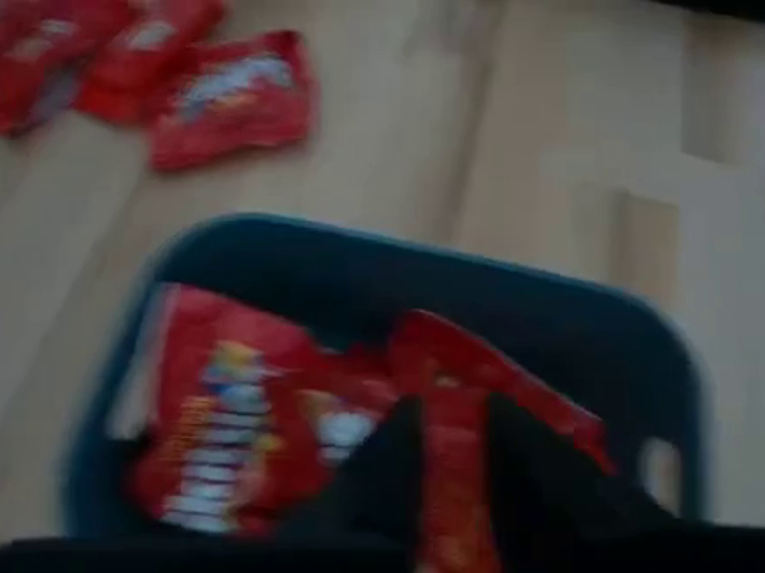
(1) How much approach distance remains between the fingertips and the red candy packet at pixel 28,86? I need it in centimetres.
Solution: 16.9 centimetres ahead.
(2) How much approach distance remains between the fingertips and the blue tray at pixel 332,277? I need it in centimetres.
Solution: 7.7 centimetres ahead.
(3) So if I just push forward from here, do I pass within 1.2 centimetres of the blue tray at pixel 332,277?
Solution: nope
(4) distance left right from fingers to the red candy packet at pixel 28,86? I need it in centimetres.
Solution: 16.5 centimetres left.
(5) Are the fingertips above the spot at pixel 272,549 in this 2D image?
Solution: Yep.
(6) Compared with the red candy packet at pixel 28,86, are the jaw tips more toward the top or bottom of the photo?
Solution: The jaw tips are nearer the bottom of the photo than the red candy packet at pixel 28,86.
